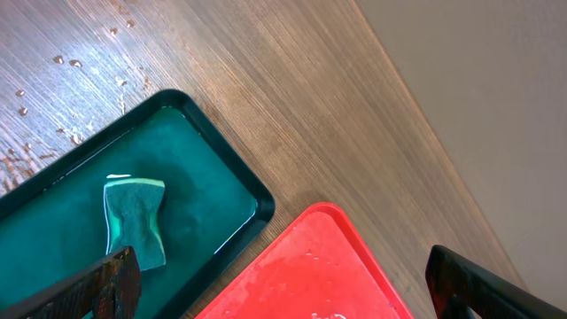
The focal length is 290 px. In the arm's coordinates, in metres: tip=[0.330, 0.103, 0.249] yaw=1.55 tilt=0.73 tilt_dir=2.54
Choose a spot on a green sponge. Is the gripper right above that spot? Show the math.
Green sponge: pixel (133, 194)
Where the gripper would land: (180, 217)
Error right in the picture: about -0.050 m
Error up in the picture: about 0.024 m
Picture right, in the arm's axes = (cos(yaw), sin(yaw)) = (cos(1.55), sin(1.55)) = (0.021, 1.000)
Picture up, in the arm's axes = (-sin(yaw), cos(yaw)) = (-1.000, 0.021)
Move = error right * picture right + error up * picture up = -0.050 * (0.021, 1.000) + 0.024 * (-1.000, 0.021) = (-0.025, -0.049) m
Goal = tip + move = (0.330, 0.103) + (-0.025, -0.049) = (0.305, 0.054) m
Length of the move = sqrt((-0.025)^2 + (-0.049)^2) = 0.055 m
Lined up (within 0.02 m)? 0.055 >= 0.02, so no
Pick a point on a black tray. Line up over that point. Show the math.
Black tray: pixel (170, 97)
Where the gripper would land: (180, 217)
Error right in the picture: about -0.021 m
Error up in the picture: about 0.131 m
Picture right, in the arm's axes = (cos(yaw), sin(yaw)) = (cos(1.55), sin(1.55)) = (0.021, 1.000)
Picture up, in the arm's axes = (-sin(yaw), cos(yaw)) = (-1.000, 0.021)
Move = error right * picture right + error up * picture up = -0.021 * (0.021, 1.000) + 0.131 * (-1.000, 0.021) = (-0.131, -0.018) m
Goal = tip + move = (0.330, 0.103) + (-0.131, -0.018) = (0.199, 0.085) m
Length of the move = sqrt((-0.131)^2 + (-0.018)^2) = 0.132 m
Lined up to begin with (within 0.02 m)? 0.132 >= 0.02, so no
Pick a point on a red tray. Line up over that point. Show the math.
Red tray: pixel (315, 277)
Where the gripper would land: (180, 217)
Error right in the picture: about 0.184 m
Error up in the picture: about -0.085 m
Picture right, in the arm's axes = (cos(yaw), sin(yaw)) = (cos(1.55), sin(1.55)) = (0.021, 1.000)
Picture up, in the arm's axes = (-sin(yaw), cos(yaw)) = (-1.000, 0.021)
Move = error right * picture right + error up * picture up = 0.184 * (0.021, 1.000) + (-0.085) * (-1.000, 0.021) = (0.089, 0.182) m
Goal = tip + move = (0.330, 0.103) + (0.089, 0.182) = (0.419, 0.285) m
Length of the move = sqrt(0.089^2 + 0.182^2) = 0.203 m
Lined up to begin with (within 0.02 m)? 0.203 >= 0.02, so no
